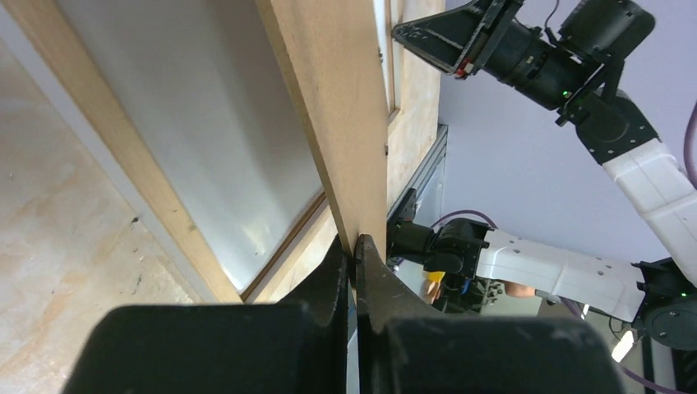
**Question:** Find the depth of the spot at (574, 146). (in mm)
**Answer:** ~688 millimeters

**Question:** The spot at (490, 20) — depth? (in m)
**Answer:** ~0.354 meters

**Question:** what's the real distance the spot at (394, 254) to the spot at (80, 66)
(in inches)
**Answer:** ~19.4 inches

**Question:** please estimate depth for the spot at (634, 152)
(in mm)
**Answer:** ~371 millimeters

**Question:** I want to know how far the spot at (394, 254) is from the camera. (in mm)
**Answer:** ~583 millimeters

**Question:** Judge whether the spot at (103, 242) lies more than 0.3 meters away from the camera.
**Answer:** no

